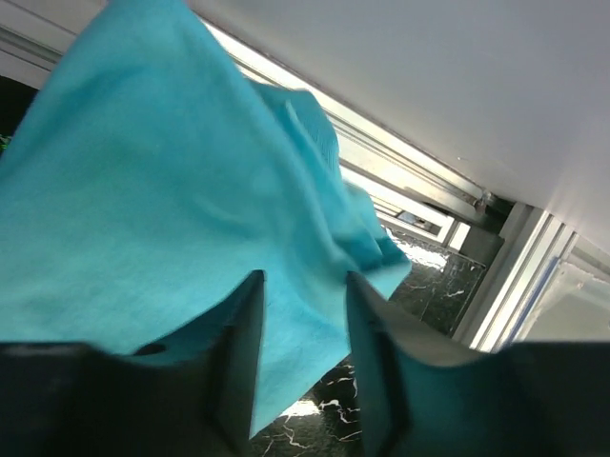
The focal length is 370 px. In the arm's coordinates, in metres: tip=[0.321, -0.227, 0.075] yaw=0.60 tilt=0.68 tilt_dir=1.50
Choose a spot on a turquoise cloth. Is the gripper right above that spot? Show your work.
Turquoise cloth: pixel (162, 175)
Where the gripper would land: (260, 239)
Error right in the image ≈ -0.041 m
Error up in the image ≈ 0.037 m
Image right, in the arm's axes = (cos(yaw), sin(yaw)) = (cos(0.60), sin(0.60)) = (0.825, 0.565)
Image up, in the arm's axes = (-sin(yaw), cos(yaw)) = (-0.565, 0.825)
Move = error right × image right + error up × image up = -0.041 × (0.825, 0.565) + 0.037 × (-0.565, 0.825) = (-0.055, 0.007) m
New position = tip + move = (0.321, -0.227) + (-0.055, 0.007) = (0.266, -0.220) m
Length of the move = √((-0.055)² + 0.007²) = 0.055 m
Lined up (within 0.02 m)? 0.055 ≥ 0.02, so no
